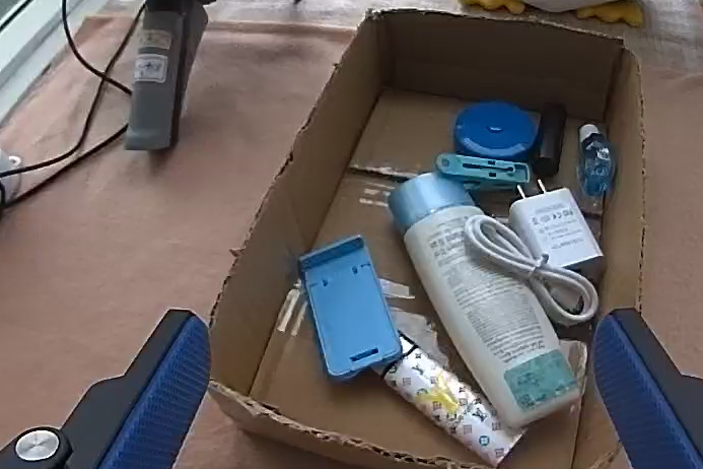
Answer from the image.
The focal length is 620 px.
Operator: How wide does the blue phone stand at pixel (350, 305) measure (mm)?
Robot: The blue phone stand at pixel (350, 305): about 38 mm.
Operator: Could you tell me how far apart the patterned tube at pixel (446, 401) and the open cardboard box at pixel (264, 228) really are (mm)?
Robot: Around 113 mm, point to point.
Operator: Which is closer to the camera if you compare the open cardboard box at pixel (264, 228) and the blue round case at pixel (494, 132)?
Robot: It's the open cardboard box.
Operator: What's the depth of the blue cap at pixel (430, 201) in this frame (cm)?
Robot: Its depth is about 31.5 cm.
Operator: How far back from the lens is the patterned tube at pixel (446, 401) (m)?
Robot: Depth: 0.254 m.
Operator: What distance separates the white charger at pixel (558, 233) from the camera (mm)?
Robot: The camera is 304 mm from the white charger at pixel (558, 233).
